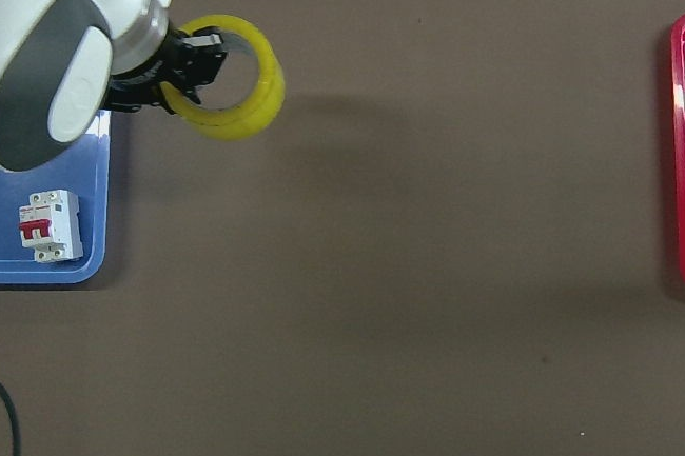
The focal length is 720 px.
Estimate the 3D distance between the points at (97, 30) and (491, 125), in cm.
53.9
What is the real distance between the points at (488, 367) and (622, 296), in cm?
17.6
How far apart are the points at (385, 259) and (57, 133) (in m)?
0.50
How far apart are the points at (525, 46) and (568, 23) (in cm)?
6.1
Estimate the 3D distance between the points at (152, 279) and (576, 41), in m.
0.58
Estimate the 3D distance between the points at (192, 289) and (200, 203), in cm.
10.0
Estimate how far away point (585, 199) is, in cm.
85.2
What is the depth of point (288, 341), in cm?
83.9
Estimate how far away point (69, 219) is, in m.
0.80
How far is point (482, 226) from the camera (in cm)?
84.9
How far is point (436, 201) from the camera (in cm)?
85.0
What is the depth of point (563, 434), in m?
0.82
